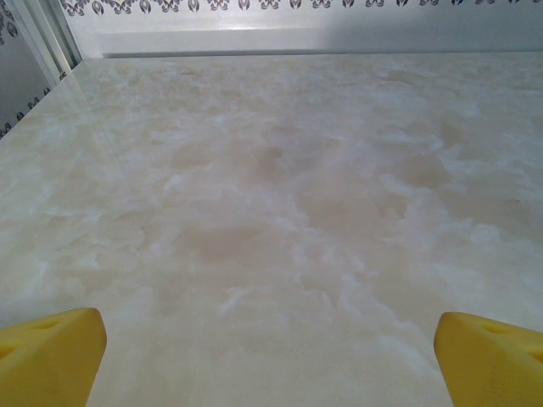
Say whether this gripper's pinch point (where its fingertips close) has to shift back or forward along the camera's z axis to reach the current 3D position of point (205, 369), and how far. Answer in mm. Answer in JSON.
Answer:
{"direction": "forward", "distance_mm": 59}

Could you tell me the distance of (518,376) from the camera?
65 mm

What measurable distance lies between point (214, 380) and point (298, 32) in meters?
0.384

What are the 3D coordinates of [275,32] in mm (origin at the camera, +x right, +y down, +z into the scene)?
(11, -209, 400)

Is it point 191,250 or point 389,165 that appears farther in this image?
point 389,165

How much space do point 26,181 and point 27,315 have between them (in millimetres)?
122

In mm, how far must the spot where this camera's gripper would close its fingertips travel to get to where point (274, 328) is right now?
76

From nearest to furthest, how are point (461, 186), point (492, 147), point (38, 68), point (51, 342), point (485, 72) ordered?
point (51, 342)
point (461, 186)
point (492, 147)
point (485, 72)
point (38, 68)

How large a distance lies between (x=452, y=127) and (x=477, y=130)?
1.9 cm

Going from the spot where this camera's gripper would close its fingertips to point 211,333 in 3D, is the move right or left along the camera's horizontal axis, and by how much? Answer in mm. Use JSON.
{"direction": "left", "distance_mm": 28}

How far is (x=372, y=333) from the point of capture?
160 millimetres

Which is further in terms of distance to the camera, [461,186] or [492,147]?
[492,147]

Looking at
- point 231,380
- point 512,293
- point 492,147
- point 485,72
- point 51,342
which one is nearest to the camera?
point 51,342

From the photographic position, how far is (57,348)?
0.247 ft

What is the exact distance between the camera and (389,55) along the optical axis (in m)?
0.370

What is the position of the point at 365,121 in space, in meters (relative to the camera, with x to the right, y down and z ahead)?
(0.084, -0.072, 0.283)

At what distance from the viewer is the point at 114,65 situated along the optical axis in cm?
38.8

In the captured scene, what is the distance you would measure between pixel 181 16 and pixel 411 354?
1.370ft

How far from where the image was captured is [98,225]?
21.8 centimetres

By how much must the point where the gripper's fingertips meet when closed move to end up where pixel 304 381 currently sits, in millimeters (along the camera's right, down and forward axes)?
(16, 44, 54)

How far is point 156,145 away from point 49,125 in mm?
116

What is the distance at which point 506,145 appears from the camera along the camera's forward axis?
9.93 inches

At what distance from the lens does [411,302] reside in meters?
0.170

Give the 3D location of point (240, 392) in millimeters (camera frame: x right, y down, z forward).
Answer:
(-11, 82, 146)

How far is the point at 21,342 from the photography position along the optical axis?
71 millimetres

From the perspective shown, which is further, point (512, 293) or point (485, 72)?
point (485, 72)

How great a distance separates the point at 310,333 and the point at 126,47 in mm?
426
